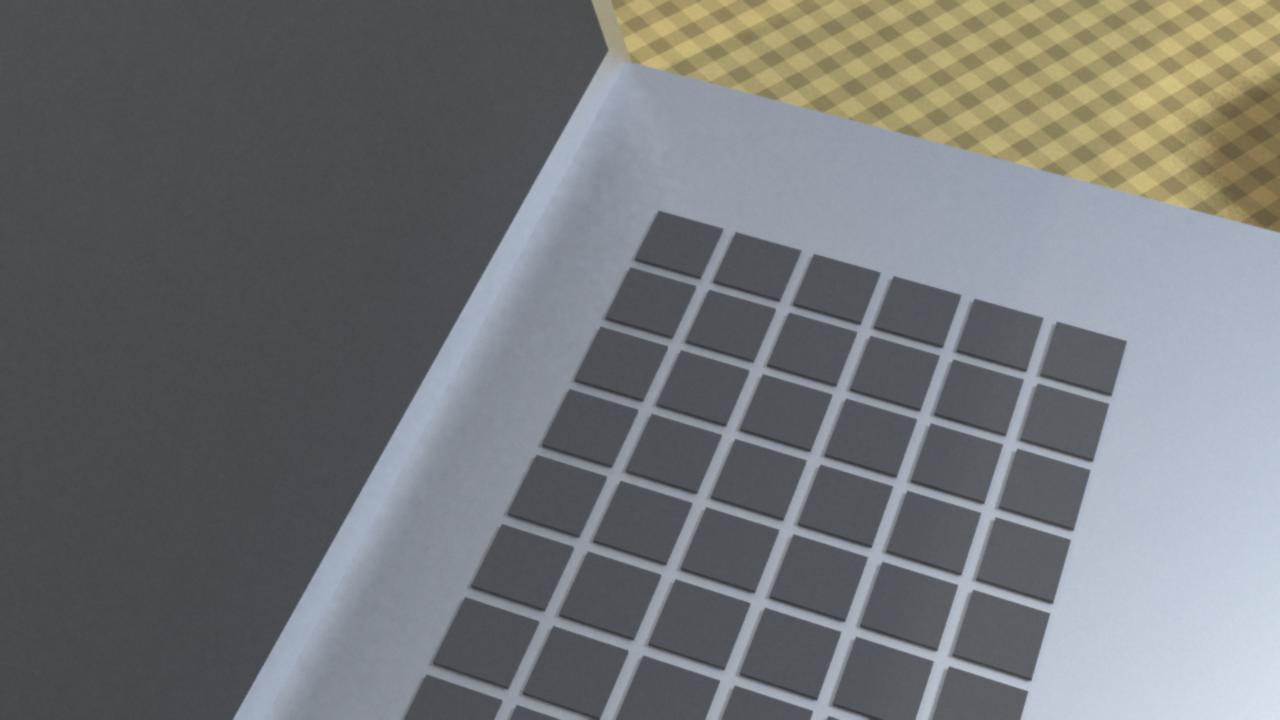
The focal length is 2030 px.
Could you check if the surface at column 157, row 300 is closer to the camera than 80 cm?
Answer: Yes.
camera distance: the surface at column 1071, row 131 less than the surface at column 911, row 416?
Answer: No.
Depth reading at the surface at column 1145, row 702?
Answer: Looks like 39.5 cm.
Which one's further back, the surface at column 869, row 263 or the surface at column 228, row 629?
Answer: The surface at column 869, row 263 is more distant.
